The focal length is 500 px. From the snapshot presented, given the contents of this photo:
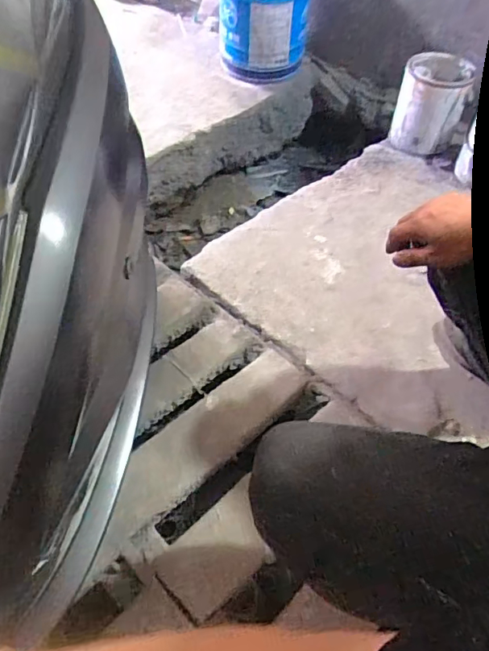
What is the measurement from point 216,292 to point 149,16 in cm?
152.9

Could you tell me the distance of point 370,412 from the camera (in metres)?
0.893

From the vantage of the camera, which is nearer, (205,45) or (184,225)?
(184,225)

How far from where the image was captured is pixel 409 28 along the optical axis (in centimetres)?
147.8

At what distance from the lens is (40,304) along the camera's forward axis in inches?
17.38

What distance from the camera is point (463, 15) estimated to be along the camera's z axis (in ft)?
4.575

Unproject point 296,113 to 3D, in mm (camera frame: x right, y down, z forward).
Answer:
(176, -724, 1721)

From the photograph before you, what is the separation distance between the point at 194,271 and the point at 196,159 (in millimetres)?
564

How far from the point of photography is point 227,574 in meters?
0.723

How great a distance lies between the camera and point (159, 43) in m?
1.890

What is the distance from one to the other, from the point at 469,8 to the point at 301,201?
73.6 centimetres

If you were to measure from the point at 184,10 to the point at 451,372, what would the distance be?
1.860m

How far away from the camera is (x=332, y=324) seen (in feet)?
3.322

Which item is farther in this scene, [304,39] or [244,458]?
[304,39]

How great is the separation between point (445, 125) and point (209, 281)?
0.781 metres

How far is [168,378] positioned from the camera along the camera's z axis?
0.954 meters

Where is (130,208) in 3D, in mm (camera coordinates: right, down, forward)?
(-142, -146, 629)

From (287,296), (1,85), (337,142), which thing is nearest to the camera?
(1,85)

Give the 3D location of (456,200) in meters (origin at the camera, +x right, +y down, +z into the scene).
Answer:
(0.240, -0.142, 0.573)

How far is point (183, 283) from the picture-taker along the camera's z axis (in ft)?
3.629

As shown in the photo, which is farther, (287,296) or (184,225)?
(184,225)

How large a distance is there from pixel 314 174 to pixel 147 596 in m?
1.498

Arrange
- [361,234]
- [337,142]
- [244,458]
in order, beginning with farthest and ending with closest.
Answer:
[337,142]
[361,234]
[244,458]
